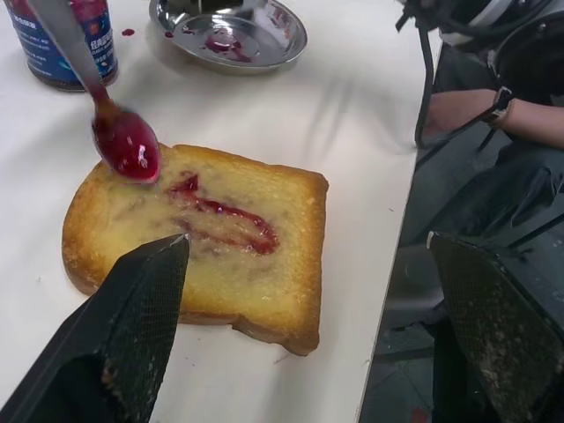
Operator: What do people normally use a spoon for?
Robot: A spoon is normally used for scooping, stirring or eating food.
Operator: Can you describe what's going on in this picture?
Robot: A slice of bread lies on a white table with a streak of red jam on it, and a spoon coated in jam is held above it. A jar and a metal dish sit near the top edge, and the dark jaws of a gripper frame the view. On the right, beyond the table, a person's forearm and some dark equipment are visible.
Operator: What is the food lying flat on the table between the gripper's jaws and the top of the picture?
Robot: A slice of toasted bread
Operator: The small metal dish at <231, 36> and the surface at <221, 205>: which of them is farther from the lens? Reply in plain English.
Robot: It would be the small metal dish at <231, 36>.
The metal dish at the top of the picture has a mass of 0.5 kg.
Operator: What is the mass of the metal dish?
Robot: 0.5 kg
